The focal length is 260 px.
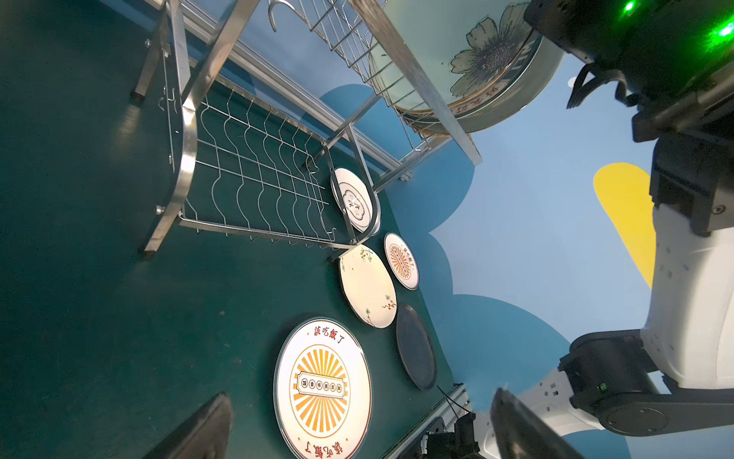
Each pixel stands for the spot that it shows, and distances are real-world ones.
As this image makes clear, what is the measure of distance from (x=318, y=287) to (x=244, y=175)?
0.221m

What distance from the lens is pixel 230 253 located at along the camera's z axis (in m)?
0.365

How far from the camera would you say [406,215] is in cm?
90.5

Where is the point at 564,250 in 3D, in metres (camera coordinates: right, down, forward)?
(0.521, 0.009, 0.662)

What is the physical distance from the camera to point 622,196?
60.5 centimetres

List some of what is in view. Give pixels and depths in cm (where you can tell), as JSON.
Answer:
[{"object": "pale green flower-printed plate", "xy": [476, 52]}, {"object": "large sunburst plate", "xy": [322, 387], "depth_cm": 39.0}, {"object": "dark navy plate", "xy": [415, 345], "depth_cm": 63.1}]

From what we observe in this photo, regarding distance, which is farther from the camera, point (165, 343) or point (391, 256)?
point (391, 256)

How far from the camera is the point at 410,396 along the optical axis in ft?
1.815

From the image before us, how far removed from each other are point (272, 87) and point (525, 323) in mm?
814

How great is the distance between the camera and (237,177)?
42.1cm

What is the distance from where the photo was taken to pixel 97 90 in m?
0.313

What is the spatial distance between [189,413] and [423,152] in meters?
0.440

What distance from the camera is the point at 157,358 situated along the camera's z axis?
261 mm

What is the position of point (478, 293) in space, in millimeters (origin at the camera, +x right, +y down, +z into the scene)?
(348, 131, 768)

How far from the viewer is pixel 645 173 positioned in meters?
0.586

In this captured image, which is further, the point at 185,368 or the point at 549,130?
the point at 549,130

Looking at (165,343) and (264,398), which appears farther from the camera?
(264,398)

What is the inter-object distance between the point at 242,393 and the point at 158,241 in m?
0.189
